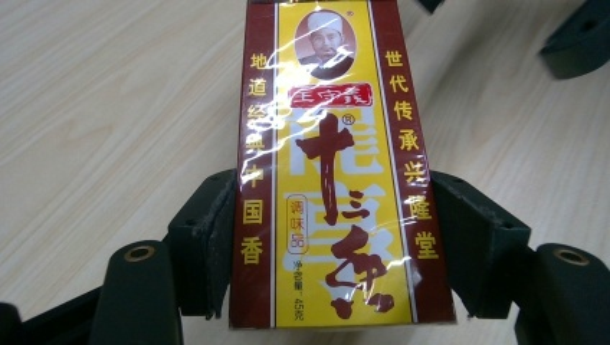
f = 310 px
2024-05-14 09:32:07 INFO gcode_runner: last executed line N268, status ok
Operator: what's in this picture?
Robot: A yellow and dark brown box with Chinese writing and a portrait of a man in a white cap sits between black gripper fingers above a light wood-grain surface.
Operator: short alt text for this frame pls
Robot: Yellow and brown seasoning box between black gripper fingers
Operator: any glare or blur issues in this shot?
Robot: There's some glare on the shiny wrapping, but the large print is still readable.
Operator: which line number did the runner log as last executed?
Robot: The log gives N268 as the last executed line.
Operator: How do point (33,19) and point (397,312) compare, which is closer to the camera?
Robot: point (397,312)
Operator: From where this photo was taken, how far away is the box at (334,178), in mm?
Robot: 82 millimeters
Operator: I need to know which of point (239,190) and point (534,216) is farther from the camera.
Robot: point (534,216)
